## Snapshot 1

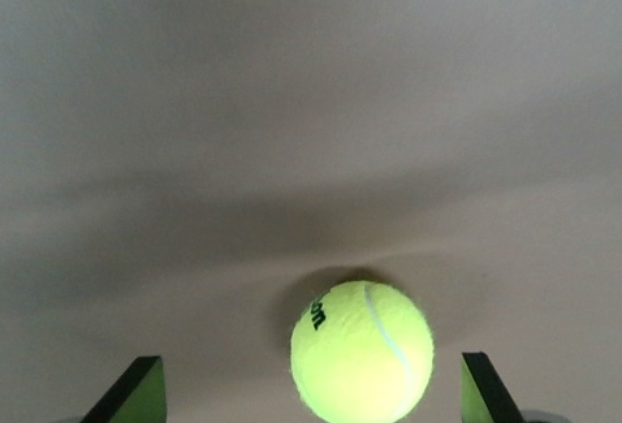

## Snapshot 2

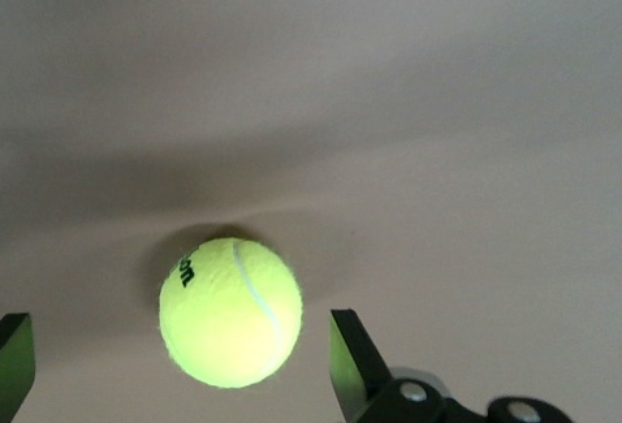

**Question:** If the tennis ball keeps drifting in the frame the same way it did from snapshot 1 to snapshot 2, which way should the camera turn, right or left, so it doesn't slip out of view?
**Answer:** left

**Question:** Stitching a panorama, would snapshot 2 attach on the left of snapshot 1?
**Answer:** no

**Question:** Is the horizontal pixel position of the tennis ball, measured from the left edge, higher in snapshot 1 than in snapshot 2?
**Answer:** yes

